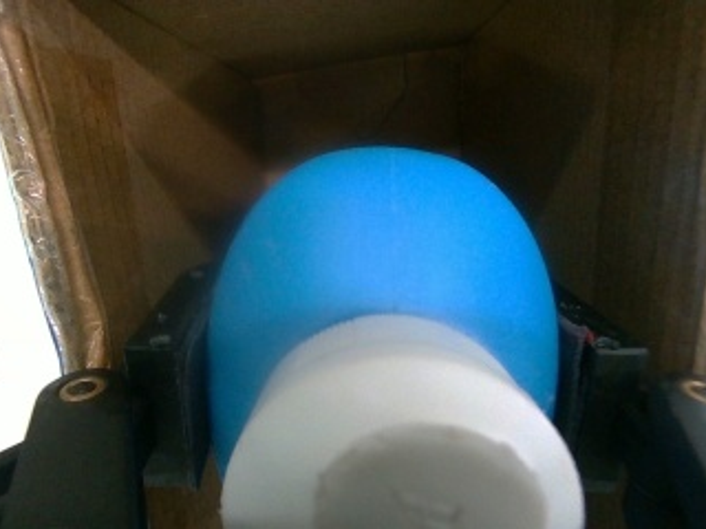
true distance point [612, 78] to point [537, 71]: 4 cm
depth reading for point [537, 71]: 13 cm
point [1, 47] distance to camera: 6 cm
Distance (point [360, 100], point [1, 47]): 16 cm
